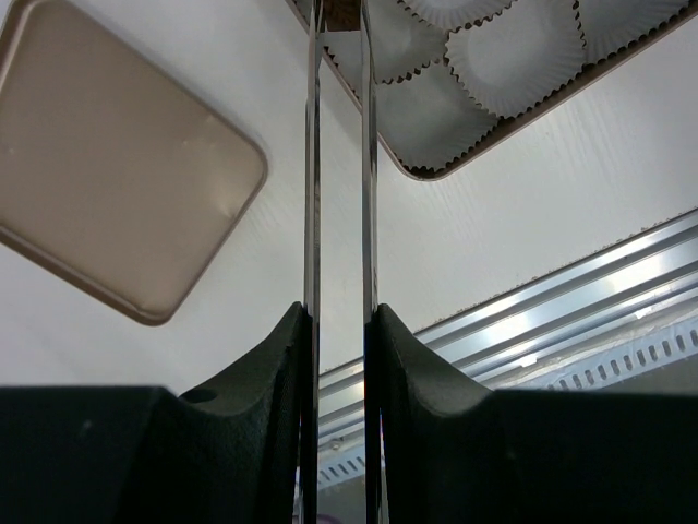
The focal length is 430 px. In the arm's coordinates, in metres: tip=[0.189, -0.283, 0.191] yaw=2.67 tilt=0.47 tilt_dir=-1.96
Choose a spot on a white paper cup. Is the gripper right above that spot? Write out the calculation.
White paper cup: at (430, 120)
Spot straight below the gripper: (353, 192)
Gap right in the picture ≈ 0.049 m
Gap up in the picture ≈ 0.053 m
Picture right, in the arm's axes = (cos(yaw), sin(yaw)) = (cos(2.67), sin(2.67)) = (-0.891, 0.454)
Picture up, in the arm's axes = (-sin(yaw), cos(yaw)) = (-0.454, -0.891)
Move = gap right * picture right + gap up * picture up = 0.049 * (-0.891, 0.454) + 0.053 * (-0.454, -0.891) = (-0.068, -0.025) m
Goal = tip + move = (0.189, -0.283) + (-0.068, -0.025) = (0.121, -0.308) m
Length of the move = sqrt((-0.068)^2 + (-0.025)^2) = 0.072 m
Lined up (within 0.02 m)? 0.072 >= 0.02, so no
